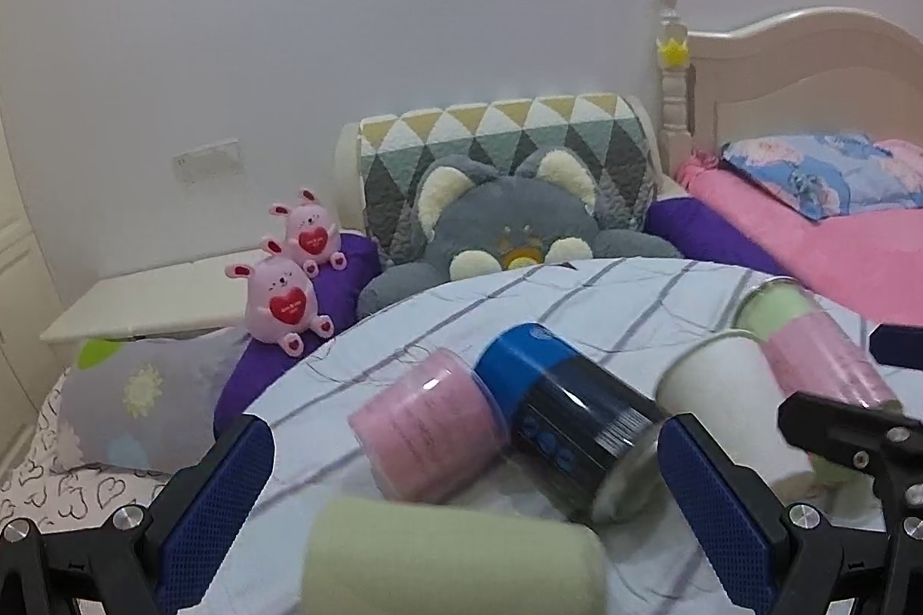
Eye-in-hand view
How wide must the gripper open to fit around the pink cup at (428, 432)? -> 71 mm
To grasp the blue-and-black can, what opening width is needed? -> It measures about 62 mm.
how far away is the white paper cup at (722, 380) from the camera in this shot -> The depth is 203 mm.
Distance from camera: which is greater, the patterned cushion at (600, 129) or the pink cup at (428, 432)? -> I think the patterned cushion.
